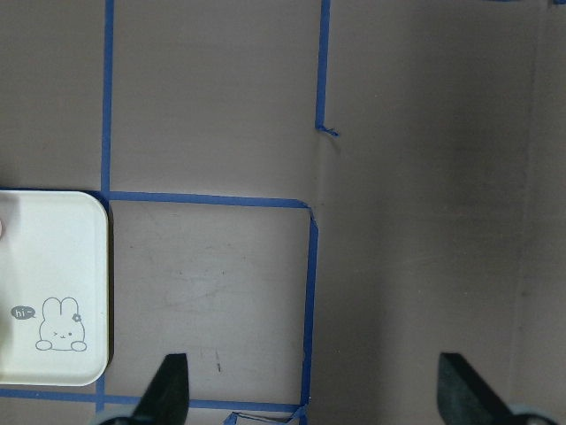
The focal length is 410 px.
1. What's the distance to the spot at pixel (340, 81) from the camera position?
1. 29.9 cm
2. 45.9 cm
2
2. How far back from the lens is the spot at pixel (60, 73)?
1. 160.7 cm
2. 46.1 cm
3. 86.0 cm
2
3. At what distance from the camera does the spot at pixel (278, 232) appear?
1. 30.0 cm
2. 46.9 cm
2
4. Judge whether the spot at pixel (66, 260) lies more than 70 cm away from the camera.
1. No
2. Yes
1
5. At what distance from the camera does the spot at pixel (39, 190) appear?
1. 79.3 cm
2. 46.5 cm
2
6. What's the depth to the spot at pixel (550, 64)?
1. 21.3 cm
2. 14.6 cm
3. 45.8 cm
4. 31.3 cm
3
7. dist the spot at pixel (256, 280) to the spot at pixel (66, 260)?
1. 65.9 cm
2. 38.1 cm
3. 12.7 cm
4. 22.0 cm
4
8. Where along the depth axis is the spot at pixel (256, 280), counting from the camera?
1. 90.8 cm
2. 47.2 cm
2
